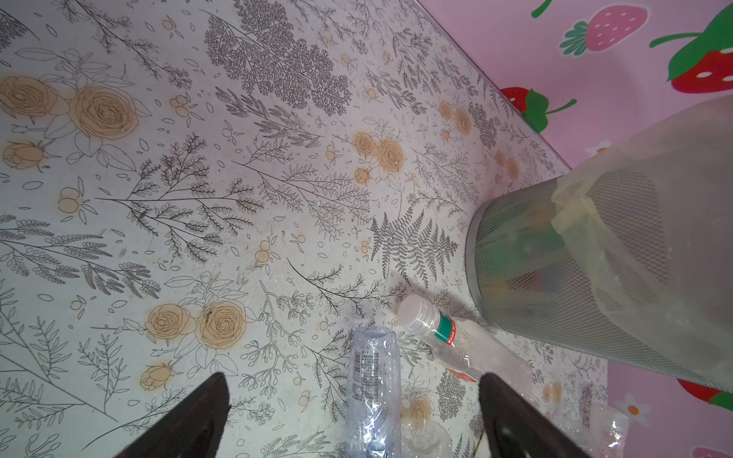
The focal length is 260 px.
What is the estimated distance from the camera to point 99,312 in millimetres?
189

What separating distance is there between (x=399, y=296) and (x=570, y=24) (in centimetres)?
45.8

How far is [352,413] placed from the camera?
248 millimetres

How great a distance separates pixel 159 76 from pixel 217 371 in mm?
242

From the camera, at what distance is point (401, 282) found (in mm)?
325

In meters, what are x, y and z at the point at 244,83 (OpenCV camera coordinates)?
(-0.112, -0.143, 0.253)

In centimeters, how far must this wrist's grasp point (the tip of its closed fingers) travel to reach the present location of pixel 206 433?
5.0

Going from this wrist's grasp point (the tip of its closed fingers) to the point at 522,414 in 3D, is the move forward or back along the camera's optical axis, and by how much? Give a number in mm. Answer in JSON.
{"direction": "back", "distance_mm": 23}

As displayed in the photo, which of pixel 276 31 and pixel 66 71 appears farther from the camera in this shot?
pixel 276 31

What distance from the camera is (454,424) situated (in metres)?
0.35

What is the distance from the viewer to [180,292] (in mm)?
214

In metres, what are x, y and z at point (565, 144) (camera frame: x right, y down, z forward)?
(0.471, -0.198, 0.581)

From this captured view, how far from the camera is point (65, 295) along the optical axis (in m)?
0.18

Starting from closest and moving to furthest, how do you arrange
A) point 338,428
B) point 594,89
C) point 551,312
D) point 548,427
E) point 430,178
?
point 548,427
point 338,428
point 551,312
point 430,178
point 594,89

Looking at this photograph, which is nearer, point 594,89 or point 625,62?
point 625,62

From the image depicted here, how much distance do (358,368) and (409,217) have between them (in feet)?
0.61

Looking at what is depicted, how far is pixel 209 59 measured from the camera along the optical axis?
24.0 cm

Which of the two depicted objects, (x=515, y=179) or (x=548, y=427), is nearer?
(x=548, y=427)

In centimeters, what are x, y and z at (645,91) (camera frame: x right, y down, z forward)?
(49.6, -23.7, 44.3)

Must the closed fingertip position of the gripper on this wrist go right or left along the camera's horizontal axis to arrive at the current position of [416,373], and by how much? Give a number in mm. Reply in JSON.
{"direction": "right", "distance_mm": 74}

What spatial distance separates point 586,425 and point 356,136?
69.8cm

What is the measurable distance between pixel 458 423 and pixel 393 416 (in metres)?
0.17

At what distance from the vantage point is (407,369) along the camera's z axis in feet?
1.05

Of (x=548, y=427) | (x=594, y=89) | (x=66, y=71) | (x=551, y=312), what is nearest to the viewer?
(x=548, y=427)

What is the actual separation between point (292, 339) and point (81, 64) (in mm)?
270

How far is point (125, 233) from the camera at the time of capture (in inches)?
7.87

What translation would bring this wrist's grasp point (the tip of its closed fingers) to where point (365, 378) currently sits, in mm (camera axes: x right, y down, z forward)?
(7, 72, 143)
